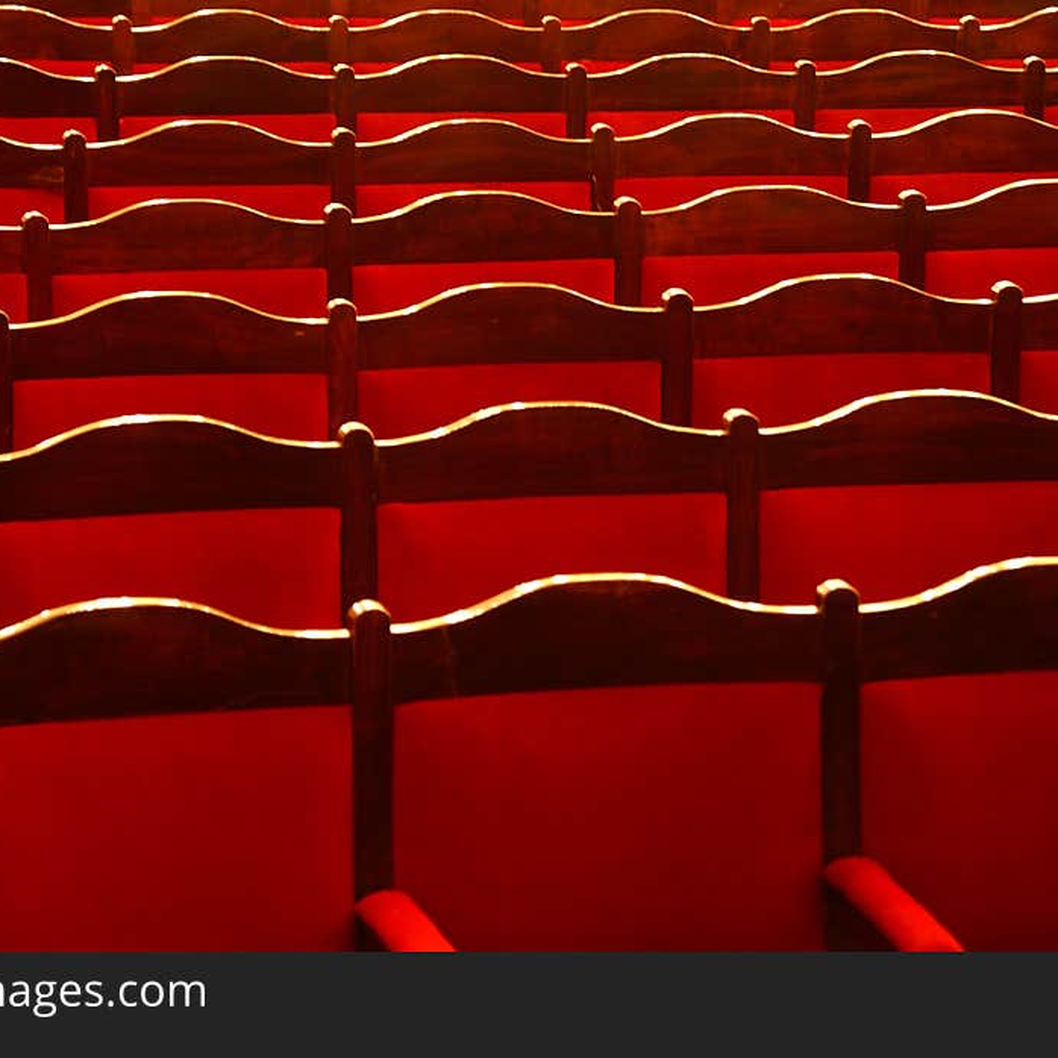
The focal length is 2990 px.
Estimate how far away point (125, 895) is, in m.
3.029
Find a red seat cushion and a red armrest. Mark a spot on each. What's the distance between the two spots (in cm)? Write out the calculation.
Red seat cushion: at (131, 835), depth ≈ 303.0 cm
Red armrest: at (888, 905), depth ≈ 306.3 cm
Gap across the image ≈ 77.8 cm
Depth gap = 306.3 − 303.0 = 3.3 cm
Total distance = √(gap across the image² + depth gap²) = √(77.8² + 3.3²) = 77.9 cm
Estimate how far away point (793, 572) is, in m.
3.858
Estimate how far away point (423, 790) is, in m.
3.101
